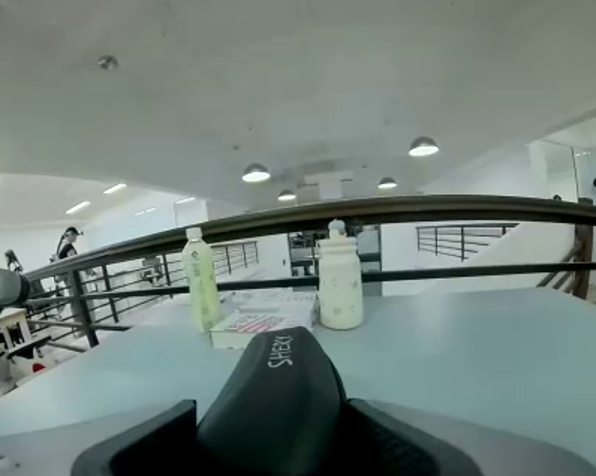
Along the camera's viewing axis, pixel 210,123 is 164.9 in out.
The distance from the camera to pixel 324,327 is 16.1 in.
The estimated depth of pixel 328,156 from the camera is 250.9 in.
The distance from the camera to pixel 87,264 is 35.2 in.
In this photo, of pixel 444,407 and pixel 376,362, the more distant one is pixel 376,362.
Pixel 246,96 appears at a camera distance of 147.0 in.
